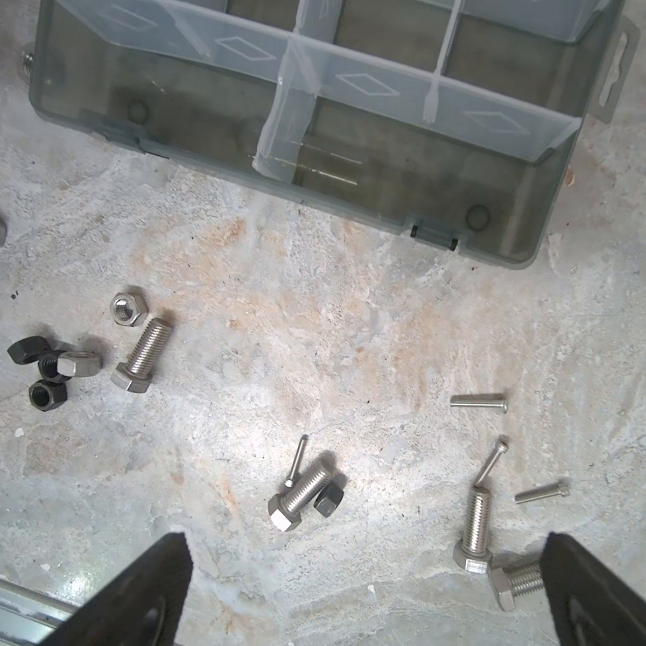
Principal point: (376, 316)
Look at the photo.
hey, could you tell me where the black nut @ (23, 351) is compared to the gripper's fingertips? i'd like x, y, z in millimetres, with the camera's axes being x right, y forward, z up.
(-247, 170, 49)
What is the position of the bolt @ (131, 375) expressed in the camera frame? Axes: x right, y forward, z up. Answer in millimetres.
(-165, 257, -18)
